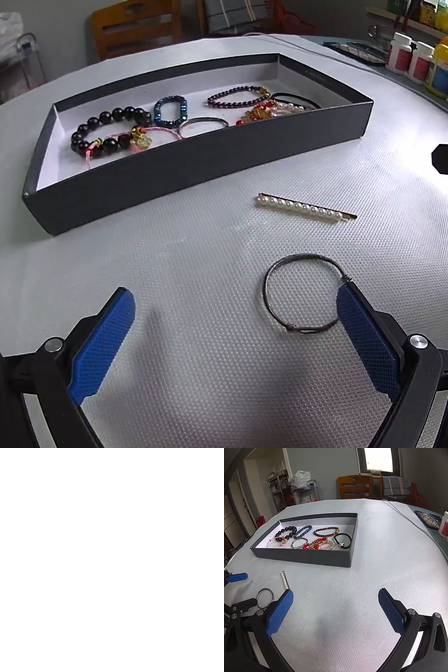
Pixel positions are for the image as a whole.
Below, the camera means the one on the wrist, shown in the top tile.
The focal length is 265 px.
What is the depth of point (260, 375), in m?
0.106
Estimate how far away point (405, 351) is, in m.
0.063
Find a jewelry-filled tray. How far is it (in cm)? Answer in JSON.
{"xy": [193, 158], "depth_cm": 17.1}
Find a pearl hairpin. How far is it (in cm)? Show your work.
Position in the image: (304, 207)
Edges: (254, 198), (350, 220)
Apparent span = √((350 − 254)² + (220 − 198)²) = 98 px
Actual span ≈ 6.7 cm
Distance from the camera = focal length × actual span ÷ apparent span = 265 × 6.7 ÷ 98 = 18.1 cm
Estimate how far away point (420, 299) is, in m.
0.126
